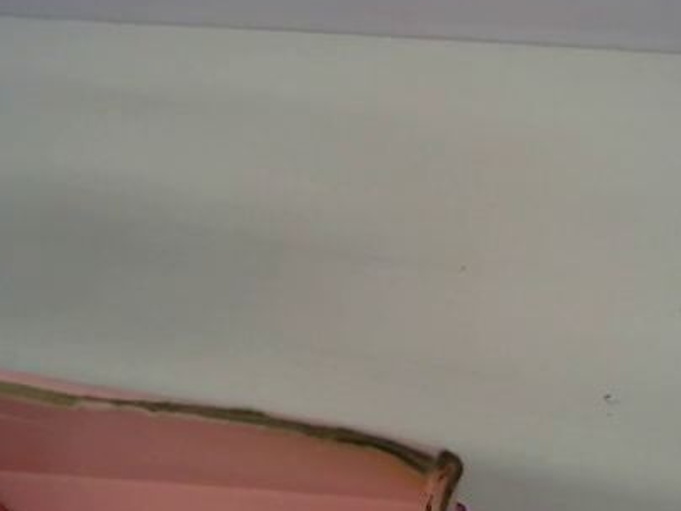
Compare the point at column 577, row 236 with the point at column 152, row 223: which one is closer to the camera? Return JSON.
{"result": "point at column 577, row 236"}

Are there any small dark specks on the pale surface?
Yes, a few.

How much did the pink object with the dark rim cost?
Can't tell from the photo.

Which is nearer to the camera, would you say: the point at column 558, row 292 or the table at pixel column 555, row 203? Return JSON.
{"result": "point at column 558, row 292"}

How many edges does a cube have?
Twelve edges.

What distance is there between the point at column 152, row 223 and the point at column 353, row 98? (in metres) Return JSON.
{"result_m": 0.166}

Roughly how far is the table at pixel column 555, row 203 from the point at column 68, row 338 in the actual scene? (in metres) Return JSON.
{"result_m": 0.241}

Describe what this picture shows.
A pink, box-like object with a worn brownish edge sits at the lower left, against a mostly plain pale grey-white surface with a few small dark specks.

